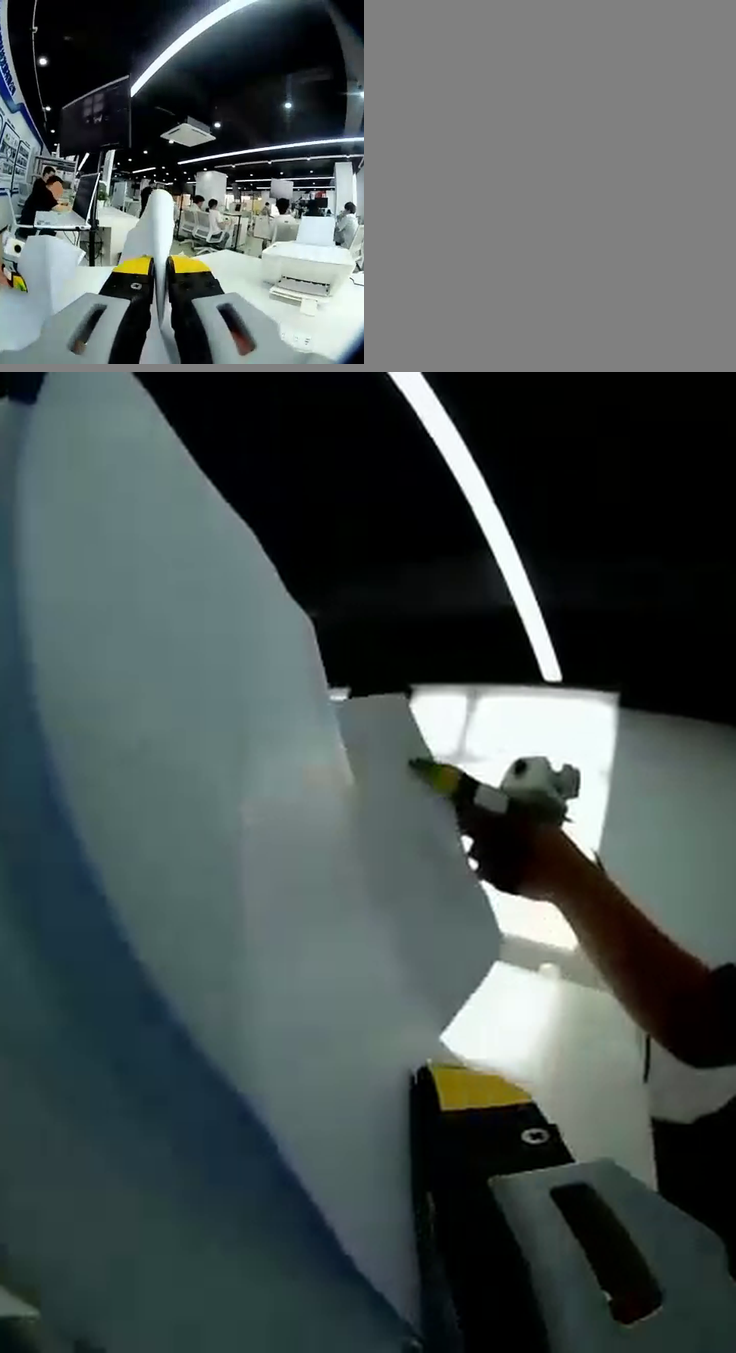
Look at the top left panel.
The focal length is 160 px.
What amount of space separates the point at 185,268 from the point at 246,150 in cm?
457.3

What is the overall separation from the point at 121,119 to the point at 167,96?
2390 mm

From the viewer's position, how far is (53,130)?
3.473m

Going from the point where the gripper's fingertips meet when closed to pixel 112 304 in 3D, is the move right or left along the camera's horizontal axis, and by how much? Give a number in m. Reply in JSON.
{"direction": "left", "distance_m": 0.021}

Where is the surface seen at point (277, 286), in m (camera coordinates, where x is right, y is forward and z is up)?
(0.387, 0.438, -0.393)

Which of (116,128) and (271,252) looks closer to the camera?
(271,252)

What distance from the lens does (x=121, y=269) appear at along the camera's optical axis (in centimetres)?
8.3

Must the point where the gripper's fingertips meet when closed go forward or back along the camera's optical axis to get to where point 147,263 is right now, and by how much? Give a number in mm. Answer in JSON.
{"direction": "back", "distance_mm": 32}

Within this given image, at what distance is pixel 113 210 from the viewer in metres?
2.637

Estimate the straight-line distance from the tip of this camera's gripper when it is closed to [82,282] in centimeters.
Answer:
47.0

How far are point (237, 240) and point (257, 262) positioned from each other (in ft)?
9.725

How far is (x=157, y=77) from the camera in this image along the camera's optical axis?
2.154m

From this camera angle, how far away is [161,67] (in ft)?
5.070

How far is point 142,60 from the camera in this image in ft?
5.793

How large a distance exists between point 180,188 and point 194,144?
1706 mm

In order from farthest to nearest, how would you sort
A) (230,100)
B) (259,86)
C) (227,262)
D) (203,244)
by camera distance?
(203,244) > (230,100) > (259,86) > (227,262)

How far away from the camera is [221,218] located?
10.497 feet

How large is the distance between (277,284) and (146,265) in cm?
65.5

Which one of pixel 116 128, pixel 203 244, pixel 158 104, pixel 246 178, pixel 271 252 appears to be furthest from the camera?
pixel 246 178

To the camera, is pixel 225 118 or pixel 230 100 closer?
pixel 230 100

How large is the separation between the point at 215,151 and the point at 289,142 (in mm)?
2314

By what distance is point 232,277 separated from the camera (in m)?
0.587

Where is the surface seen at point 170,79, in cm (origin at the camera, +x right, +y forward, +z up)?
(-12.4, 218.7, 165.6)

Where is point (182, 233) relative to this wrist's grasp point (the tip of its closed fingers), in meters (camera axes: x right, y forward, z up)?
(0.035, 3.851, -1.260)

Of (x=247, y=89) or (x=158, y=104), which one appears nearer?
(x=247, y=89)

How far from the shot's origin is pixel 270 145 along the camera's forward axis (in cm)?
366.8

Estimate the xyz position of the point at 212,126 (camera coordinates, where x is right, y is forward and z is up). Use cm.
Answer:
(73.1, 348.4, 127.5)
